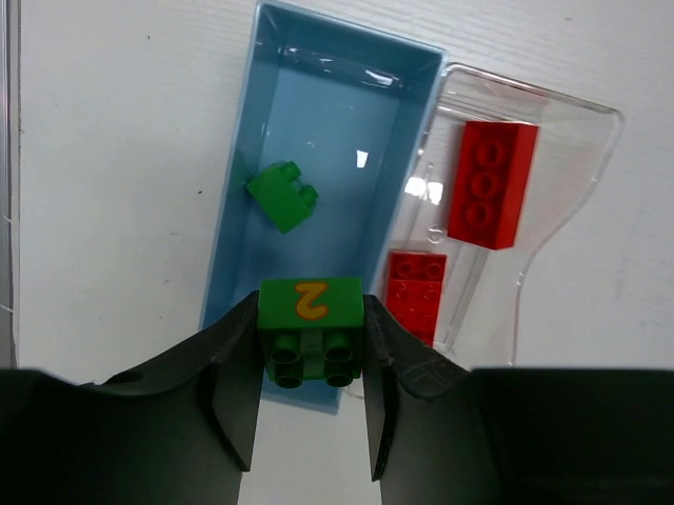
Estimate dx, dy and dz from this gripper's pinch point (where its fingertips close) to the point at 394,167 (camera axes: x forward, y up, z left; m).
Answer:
(0.049, 0.059, -0.037)

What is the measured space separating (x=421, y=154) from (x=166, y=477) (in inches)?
8.22

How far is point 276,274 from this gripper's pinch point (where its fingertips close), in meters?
0.109

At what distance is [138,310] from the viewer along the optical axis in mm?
266

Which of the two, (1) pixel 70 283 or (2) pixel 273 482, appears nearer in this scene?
(1) pixel 70 283

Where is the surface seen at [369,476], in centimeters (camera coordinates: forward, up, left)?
(30.6, -16.3, -3.0)

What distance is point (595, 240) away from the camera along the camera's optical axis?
25.2 centimetres

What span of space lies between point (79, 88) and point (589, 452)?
274mm

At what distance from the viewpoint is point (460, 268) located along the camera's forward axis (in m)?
0.257

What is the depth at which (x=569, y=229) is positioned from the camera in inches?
9.85

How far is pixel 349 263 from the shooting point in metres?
0.253

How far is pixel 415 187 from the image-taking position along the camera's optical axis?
240 mm

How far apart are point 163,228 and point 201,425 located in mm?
197

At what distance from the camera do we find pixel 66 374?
11.03 inches

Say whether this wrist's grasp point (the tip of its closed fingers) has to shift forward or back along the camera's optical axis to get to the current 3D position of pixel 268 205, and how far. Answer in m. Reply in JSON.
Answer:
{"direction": "forward", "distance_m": 0.059}

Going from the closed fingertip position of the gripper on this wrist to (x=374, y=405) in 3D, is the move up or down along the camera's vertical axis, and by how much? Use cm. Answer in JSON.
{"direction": "down", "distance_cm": 2.1}

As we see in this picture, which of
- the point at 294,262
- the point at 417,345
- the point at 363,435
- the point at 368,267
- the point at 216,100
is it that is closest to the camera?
the point at 417,345

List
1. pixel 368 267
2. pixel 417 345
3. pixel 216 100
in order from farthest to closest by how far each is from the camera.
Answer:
pixel 216 100
pixel 368 267
pixel 417 345

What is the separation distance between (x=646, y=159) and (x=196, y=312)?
28.7 centimetres

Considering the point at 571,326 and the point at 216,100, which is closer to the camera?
the point at 216,100

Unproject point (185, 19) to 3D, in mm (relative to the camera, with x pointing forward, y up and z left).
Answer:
(216, 125, 76)

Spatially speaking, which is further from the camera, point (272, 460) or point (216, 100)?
point (272, 460)

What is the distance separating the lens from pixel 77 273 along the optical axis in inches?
10.18

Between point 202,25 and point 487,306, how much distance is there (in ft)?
0.767

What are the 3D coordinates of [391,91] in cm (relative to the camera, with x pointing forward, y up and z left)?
(22.4, 9.0, -3.4)

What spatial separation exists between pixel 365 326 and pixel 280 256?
13.6 centimetres

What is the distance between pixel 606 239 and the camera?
25.2cm
